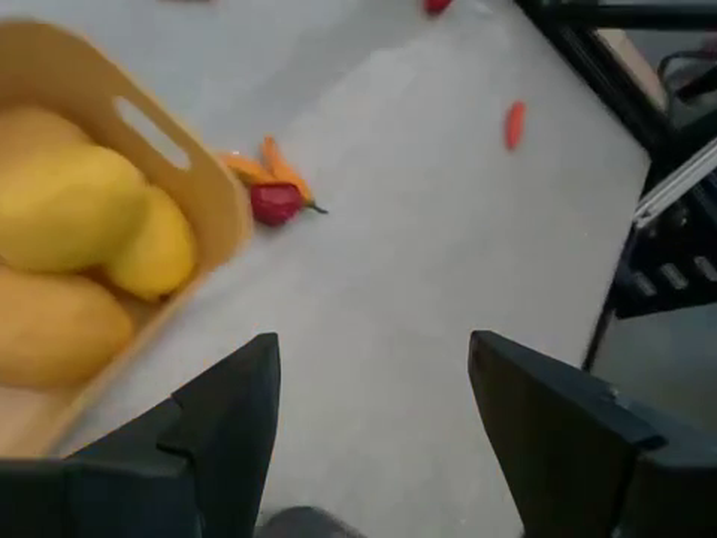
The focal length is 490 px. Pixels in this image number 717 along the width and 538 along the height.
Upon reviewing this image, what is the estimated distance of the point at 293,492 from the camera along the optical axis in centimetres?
28.5

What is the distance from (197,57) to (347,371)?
24.3 centimetres

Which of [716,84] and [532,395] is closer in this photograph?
[532,395]

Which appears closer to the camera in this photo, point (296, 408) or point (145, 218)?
point (145, 218)

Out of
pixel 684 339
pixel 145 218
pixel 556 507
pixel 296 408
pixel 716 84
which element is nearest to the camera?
pixel 556 507

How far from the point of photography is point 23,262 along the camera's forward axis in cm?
19.5

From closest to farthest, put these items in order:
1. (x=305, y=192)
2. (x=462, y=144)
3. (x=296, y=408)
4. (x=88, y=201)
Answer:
(x=88, y=201), (x=296, y=408), (x=305, y=192), (x=462, y=144)

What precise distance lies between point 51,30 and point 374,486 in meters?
0.308

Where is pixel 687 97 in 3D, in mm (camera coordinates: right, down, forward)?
(1556, -810, 2385)

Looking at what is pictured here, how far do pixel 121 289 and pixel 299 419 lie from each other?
0.132m

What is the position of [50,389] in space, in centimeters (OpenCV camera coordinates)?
(-15.4, 6.0, 23.0)

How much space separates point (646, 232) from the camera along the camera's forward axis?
0.670 meters

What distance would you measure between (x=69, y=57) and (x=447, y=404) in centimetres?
31.7

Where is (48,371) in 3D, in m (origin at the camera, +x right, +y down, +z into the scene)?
(-0.138, 0.046, 0.205)

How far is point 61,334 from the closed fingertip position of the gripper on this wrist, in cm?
16.2

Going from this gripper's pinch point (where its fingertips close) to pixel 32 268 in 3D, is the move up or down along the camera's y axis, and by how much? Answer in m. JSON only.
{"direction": "up", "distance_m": 0.020}

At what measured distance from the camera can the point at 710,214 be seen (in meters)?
0.618

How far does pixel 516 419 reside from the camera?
0.086m

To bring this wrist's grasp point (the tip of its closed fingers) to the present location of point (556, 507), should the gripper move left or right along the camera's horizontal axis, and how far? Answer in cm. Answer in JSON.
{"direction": "right", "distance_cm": 2.7}

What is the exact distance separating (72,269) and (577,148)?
1.703 feet

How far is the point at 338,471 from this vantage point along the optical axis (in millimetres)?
303

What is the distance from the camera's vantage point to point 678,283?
686mm

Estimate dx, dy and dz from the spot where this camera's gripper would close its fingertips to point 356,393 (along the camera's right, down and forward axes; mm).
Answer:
(-5, 64, 215)

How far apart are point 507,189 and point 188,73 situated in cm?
29.8

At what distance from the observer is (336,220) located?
14.04 inches

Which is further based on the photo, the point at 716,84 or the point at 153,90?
the point at 716,84

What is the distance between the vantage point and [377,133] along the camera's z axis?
402 mm
